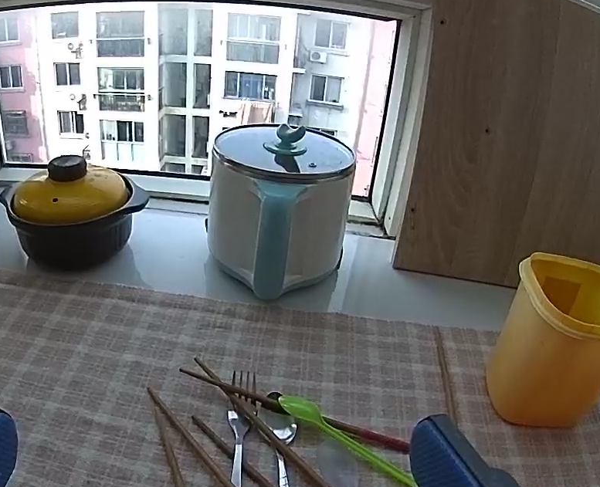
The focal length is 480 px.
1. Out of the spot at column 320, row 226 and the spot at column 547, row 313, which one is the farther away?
the spot at column 320, row 226
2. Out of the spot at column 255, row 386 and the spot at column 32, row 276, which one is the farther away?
the spot at column 32, row 276
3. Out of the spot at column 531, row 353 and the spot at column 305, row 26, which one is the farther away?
the spot at column 305, row 26
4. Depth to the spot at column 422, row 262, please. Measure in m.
0.636 metres
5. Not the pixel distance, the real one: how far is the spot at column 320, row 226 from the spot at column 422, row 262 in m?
0.187 metres
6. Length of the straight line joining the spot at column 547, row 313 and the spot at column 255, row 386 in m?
0.271 metres
